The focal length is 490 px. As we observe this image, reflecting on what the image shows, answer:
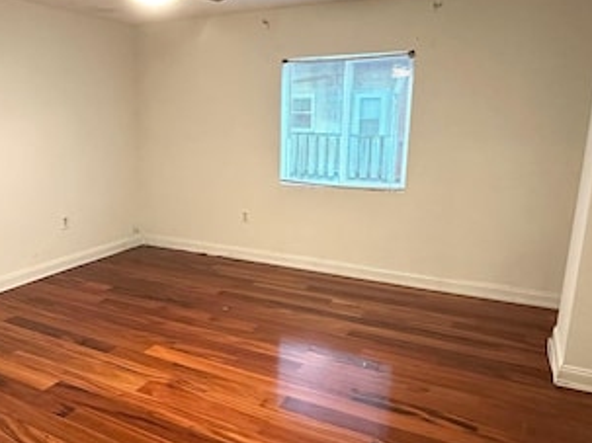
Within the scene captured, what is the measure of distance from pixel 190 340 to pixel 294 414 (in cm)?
95

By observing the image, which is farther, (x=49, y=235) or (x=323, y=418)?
(x=49, y=235)

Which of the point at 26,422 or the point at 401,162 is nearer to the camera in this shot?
the point at 26,422

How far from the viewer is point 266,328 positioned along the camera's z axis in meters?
3.32

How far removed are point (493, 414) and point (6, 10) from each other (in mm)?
4135

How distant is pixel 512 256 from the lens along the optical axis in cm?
403

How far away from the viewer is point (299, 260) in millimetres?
4656

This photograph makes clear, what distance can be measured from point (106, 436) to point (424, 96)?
3.26 meters

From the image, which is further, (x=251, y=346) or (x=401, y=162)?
(x=401, y=162)

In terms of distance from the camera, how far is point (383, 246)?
171 inches

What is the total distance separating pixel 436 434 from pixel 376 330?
3.52ft

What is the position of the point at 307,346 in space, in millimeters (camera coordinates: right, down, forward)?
(38, 756, 3114)

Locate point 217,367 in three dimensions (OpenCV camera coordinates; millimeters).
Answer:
(-463, 814, 2777)

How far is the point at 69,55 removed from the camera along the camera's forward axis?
4074 mm

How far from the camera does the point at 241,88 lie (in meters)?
4.54

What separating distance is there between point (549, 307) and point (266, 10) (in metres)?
3.27

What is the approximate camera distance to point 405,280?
4.32 metres

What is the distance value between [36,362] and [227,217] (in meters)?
2.49

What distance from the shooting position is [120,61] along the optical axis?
4.67 m

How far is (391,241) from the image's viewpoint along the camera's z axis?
170 inches

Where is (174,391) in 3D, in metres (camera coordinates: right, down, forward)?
(-0.64, 0.87, 2.52)

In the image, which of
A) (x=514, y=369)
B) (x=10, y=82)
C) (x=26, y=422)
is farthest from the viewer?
(x=10, y=82)

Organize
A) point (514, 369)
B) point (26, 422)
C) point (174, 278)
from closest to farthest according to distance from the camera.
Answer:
point (26, 422) < point (514, 369) < point (174, 278)
